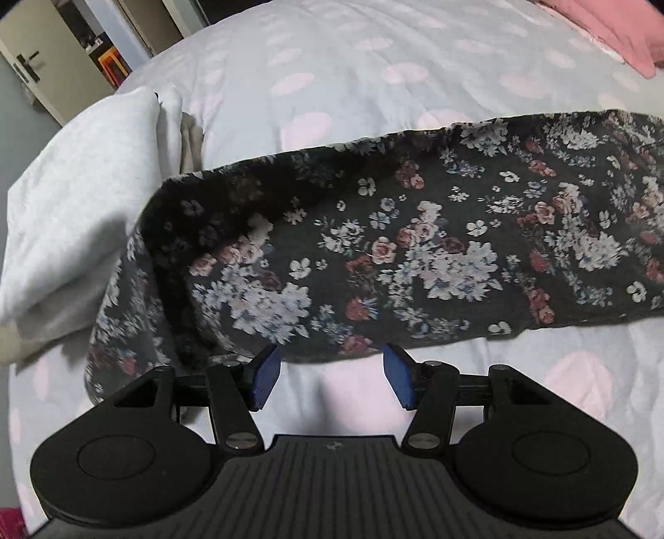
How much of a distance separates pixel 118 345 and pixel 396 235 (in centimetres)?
22.8

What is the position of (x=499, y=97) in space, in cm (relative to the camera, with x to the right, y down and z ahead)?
(22.5, -24.9, 32.6)

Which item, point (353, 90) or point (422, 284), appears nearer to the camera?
point (422, 284)

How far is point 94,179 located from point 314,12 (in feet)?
2.741

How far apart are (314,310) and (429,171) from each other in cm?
14.8

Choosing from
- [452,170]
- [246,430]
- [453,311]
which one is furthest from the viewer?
[452,170]

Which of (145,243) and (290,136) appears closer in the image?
(145,243)

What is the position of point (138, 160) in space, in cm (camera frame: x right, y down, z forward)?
(-16.2, -9.8, 20.6)

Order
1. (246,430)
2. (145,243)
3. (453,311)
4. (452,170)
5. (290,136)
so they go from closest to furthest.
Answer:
(246,430)
(145,243)
(453,311)
(452,170)
(290,136)

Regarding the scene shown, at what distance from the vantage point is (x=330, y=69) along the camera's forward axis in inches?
17.16

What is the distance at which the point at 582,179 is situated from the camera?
21.7 centimetres

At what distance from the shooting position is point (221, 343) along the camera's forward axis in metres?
0.212

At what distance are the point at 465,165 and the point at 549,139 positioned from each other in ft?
0.386

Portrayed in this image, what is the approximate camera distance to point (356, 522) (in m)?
0.040

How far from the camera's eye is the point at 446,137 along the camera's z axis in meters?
0.238

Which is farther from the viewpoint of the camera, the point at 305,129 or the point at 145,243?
the point at 305,129

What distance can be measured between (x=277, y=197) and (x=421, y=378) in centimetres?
16.4

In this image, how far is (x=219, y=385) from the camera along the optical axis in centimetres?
8.7

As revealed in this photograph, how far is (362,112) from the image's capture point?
0.360 m

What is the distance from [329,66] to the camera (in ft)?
1.454

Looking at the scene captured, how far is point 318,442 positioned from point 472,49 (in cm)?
61.0

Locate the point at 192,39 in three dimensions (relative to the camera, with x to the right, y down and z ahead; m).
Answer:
(-0.576, -0.977, 0.881)

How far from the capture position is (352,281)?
0.215 metres
